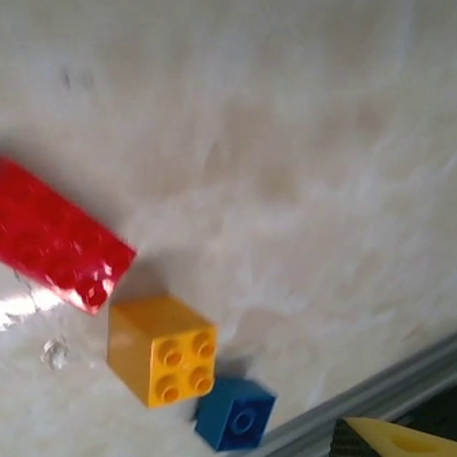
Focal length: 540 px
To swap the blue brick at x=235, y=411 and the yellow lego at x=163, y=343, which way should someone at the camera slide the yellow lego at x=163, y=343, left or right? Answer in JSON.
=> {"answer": "right"}
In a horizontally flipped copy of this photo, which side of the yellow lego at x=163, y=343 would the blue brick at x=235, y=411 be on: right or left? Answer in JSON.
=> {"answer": "left"}
